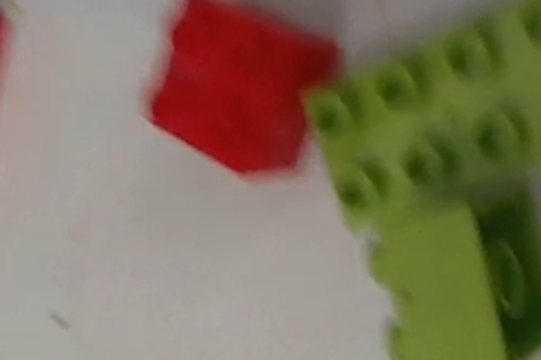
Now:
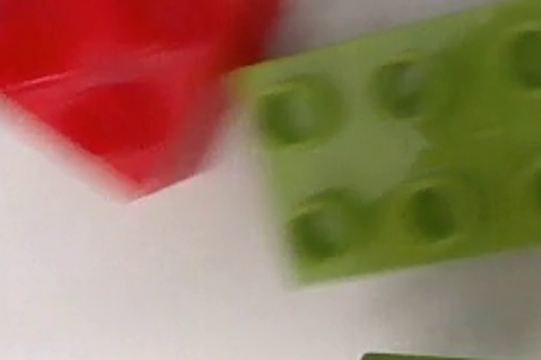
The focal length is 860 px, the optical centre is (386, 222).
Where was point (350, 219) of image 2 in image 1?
[377, 181]
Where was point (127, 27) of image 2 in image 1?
[236, 76]
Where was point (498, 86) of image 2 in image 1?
[450, 79]
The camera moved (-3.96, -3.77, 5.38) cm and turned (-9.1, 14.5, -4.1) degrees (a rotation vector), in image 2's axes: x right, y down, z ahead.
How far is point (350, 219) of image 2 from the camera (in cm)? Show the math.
Same point in image 1: (377, 181)
Lens distortion: small
Without the rotation = (377, 181) rotated by (9.1, -14.5, 4.1) degrees = (159, 29)
Shift in x = 159 - 350 = -191 px
Pixels from centre = 159 - 386 = -227 px
Depth = (focal length * move right - pixels from centre * move ahead) / shift = (860 * (-3.96) - (-227) * 5.38) / (-191) = (-3405.6 - (-1221.26)) / (-191) = -2184.34 / (-191) = 11.4 cm
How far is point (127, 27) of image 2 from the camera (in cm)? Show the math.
Same point in image 1: (236, 76)
Lens distortion: small
Without the rotation = (236, 76) rotated by (9.1, -14.5, 4.1) degrees = (1, -109)
Shift in y = -109 - 27 = -136 px
Pixels from centre = -109 - 222 = -331 px
Depth = (focal length * move down - pixels from centre * move ahead) / shift = (860 * (-3.77) - (-331) * 5.38) / (-136) = (-3242.2 - (-1780.78)) / (-136) = -1461.42 / (-136) = 10.7 cm
